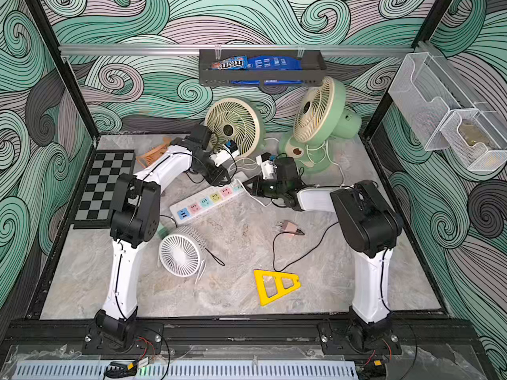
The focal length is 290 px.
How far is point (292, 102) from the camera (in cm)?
116.4
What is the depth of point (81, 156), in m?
1.17
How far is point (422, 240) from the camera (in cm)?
95.5
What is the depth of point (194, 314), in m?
0.80
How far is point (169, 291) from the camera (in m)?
0.83
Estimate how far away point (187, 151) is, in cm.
73.2
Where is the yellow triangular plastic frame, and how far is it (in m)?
(264, 299), 0.807 m
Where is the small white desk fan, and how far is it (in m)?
(181, 251), 0.798 m
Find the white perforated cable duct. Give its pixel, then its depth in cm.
(87, 370), 70.9 cm
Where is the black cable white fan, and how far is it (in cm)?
(182, 250), 79.6 cm
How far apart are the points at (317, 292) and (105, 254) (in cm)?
64.5
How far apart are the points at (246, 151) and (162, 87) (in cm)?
40.5
